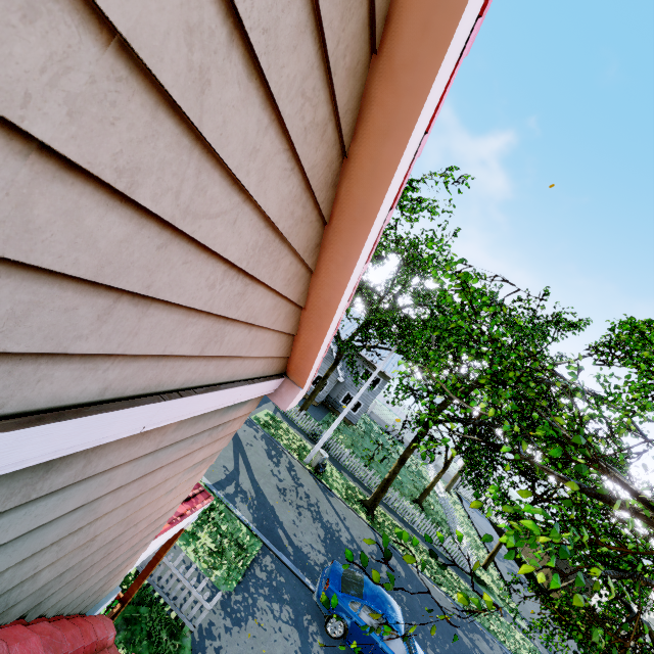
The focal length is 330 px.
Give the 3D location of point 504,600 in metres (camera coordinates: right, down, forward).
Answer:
(11.22, 17.29, 20.69)

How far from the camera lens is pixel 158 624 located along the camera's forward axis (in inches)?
270

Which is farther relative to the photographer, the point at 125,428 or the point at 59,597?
the point at 59,597

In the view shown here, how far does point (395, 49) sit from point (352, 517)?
1901cm

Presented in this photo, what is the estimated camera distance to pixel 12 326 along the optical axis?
80cm

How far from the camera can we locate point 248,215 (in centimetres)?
130

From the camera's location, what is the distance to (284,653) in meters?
8.15

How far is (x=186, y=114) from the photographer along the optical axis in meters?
0.82

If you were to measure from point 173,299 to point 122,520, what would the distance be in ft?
7.06

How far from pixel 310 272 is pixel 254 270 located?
73 cm

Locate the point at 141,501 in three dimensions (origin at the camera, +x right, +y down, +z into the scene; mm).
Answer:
(-1404, 1319, 2475)

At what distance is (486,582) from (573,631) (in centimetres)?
1391

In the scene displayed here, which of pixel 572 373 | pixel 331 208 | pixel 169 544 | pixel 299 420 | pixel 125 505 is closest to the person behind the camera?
pixel 331 208

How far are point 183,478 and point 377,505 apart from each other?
60.1 ft

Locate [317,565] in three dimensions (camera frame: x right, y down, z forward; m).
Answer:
(-0.35, 8.70, 11.92)

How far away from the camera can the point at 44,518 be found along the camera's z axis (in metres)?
1.50

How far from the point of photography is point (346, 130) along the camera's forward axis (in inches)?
57.9

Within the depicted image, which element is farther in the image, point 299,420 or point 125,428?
point 299,420

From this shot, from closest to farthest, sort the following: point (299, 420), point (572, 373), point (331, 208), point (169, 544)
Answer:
point (331, 208), point (572, 373), point (169, 544), point (299, 420)

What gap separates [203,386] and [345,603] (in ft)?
36.2

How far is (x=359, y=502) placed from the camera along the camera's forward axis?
18.7 m

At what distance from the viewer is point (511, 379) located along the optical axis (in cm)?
570

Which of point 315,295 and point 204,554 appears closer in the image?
point 315,295
